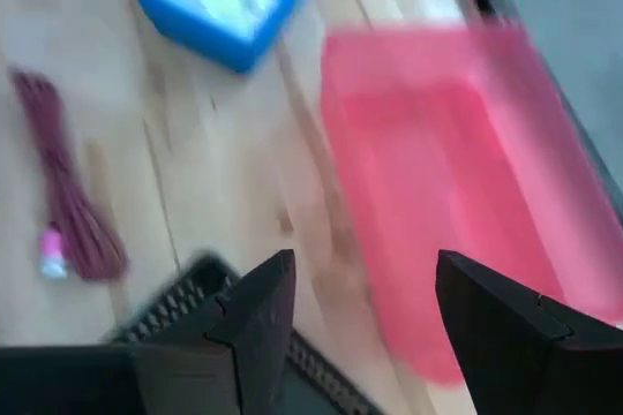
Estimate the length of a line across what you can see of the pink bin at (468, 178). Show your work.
Physical size: about 19.1 cm
Edges: (353, 222), (580, 144)
Apparent size = sqrt((580 - 353)^2 + (222 - 144)^2) = 240 px
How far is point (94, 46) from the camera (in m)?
0.31
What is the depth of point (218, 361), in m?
0.05
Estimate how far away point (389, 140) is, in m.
0.34
